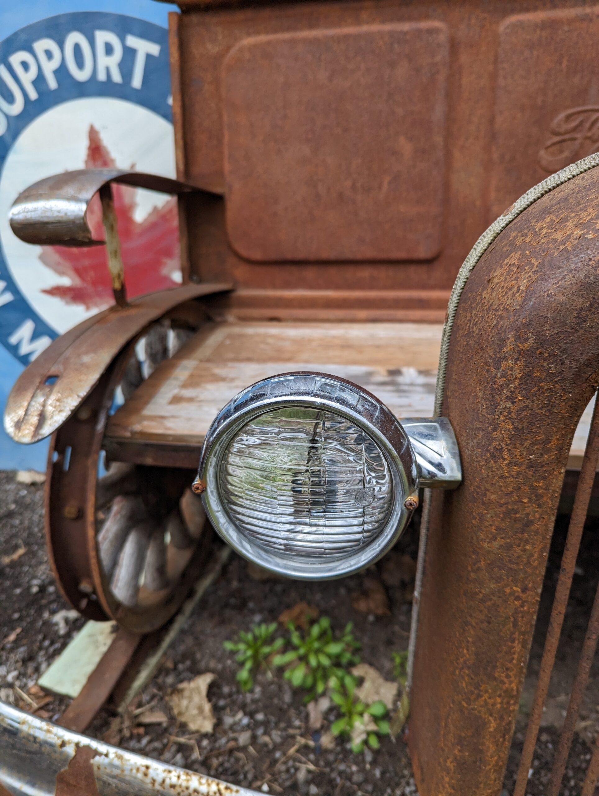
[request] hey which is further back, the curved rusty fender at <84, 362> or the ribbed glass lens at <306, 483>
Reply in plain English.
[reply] Comparing the ribbed glass lens at <306, 483> and the curved rusty fender at <84, 362>, the more distant object is the curved rusty fender.
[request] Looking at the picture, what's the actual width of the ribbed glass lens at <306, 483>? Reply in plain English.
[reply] The real-world width of the ribbed glass lens at <306, 483> is close to 6.6 inches.
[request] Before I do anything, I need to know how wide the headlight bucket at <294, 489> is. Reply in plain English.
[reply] The headlight bucket at <294, 489> has a width of 8.0 inches.
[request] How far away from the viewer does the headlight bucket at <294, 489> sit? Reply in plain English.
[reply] Looking through the camera, the headlight bucket at <294, 489> is about 24.5 inches away.
